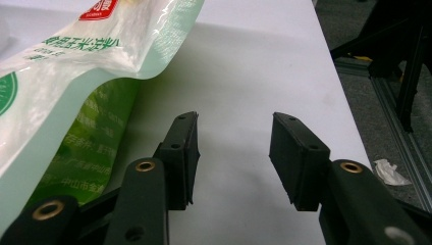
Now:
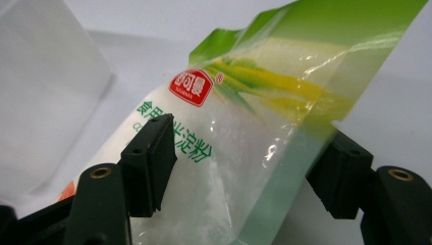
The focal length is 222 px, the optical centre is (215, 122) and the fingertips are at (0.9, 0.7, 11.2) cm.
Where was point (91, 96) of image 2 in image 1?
out of view
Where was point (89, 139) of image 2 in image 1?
out of view
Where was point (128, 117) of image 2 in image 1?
[30, 47]
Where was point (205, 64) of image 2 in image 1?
out of view
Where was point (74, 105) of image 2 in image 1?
out of view
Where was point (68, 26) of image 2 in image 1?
out of view
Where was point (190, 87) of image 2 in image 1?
[99, 7]
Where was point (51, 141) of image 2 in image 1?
out of view
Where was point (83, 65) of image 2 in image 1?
out of view
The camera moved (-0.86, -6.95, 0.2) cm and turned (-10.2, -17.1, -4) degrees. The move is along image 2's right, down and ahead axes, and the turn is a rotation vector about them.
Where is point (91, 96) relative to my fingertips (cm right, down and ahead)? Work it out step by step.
Same point in image 1: out of view, so can't triangulate
Depth by eye ≈ 18.4 cm
Right of the camera = (x − centre x) × depth ÷ focal length = (91 − 215) × 18.4 ÷ 222 = -10.3 cm
Down from the camera = (y − centre y) × depth ÷ focal length = (96 − 122) × 18.4 ÷ 222 = -2.2 cm
From the fingertips = (right, down, depth) − fingertips = (-10.3, -2.2, 18.4) − (0.9, 0.7, 11.2) = (-11.2, -2.9, 7.2) cm
Between the fingers? no
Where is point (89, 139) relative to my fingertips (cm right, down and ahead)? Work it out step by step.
Same point in image 1: out of view, so can't triangulate
Depth by eye ≈ 18.0 cm
Right of the camera = (x − centre x) × depth ÷ focal length = (89 − 215) × 18.0 ÷ 222 = -10.2 cm
Down from the camera = (y − centre y) × depth ÷ focal length = (139 − 122) × 18.0 ÷ 222 = 1.4 cm
From the fingertips = (right, down, depth) − fingertips = (-10.2, 1.4, 18.0) − (0.9, 0.7, 11.2) = (-11.1, 0.7, 6.8) cm
Between the fingers? no
